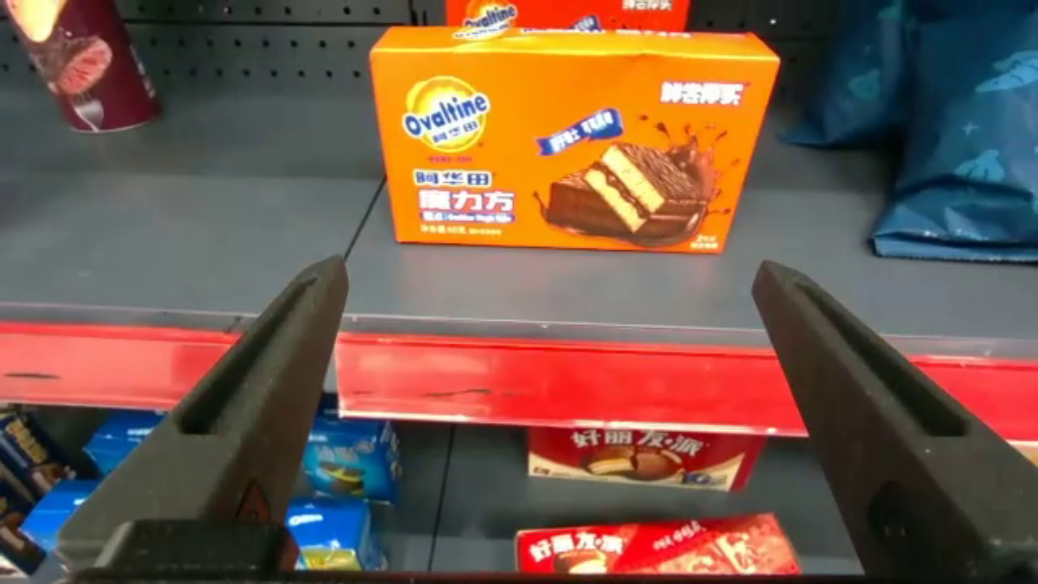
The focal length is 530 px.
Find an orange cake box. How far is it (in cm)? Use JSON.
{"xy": [571, 135], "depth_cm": 29.6}
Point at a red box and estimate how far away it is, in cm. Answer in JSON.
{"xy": [651, 456], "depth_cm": 66.6}
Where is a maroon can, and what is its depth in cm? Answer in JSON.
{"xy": [73, 33], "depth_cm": 40.3}
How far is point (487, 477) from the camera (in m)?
0.701
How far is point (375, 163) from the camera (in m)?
0.424
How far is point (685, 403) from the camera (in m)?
0.281
